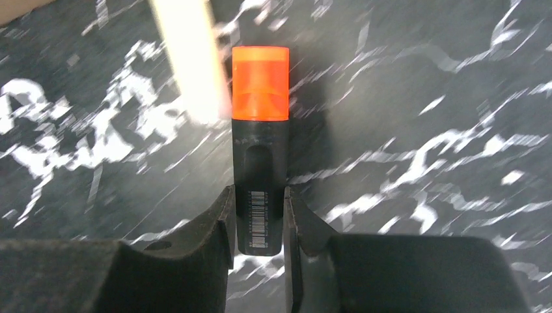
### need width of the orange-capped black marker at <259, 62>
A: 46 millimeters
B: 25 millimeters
B: 25 millimeters

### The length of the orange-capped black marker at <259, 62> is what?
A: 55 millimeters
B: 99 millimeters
B: 99 millimeters

